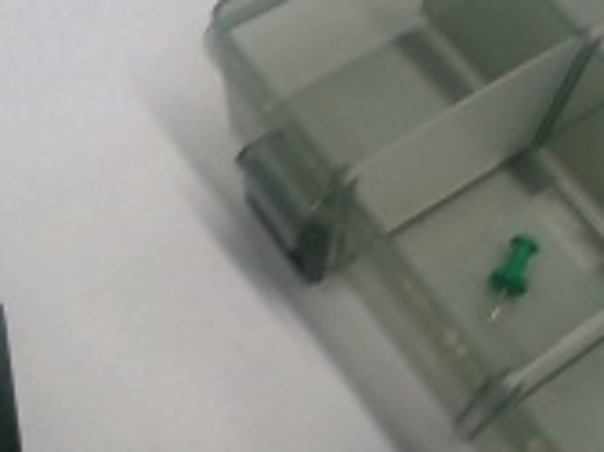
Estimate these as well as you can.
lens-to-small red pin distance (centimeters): can't see any small red pin
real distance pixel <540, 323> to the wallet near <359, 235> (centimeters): wallet not found
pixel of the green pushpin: <515, 273>
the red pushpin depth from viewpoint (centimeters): can't see any red pushpin
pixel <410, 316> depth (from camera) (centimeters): 14.8
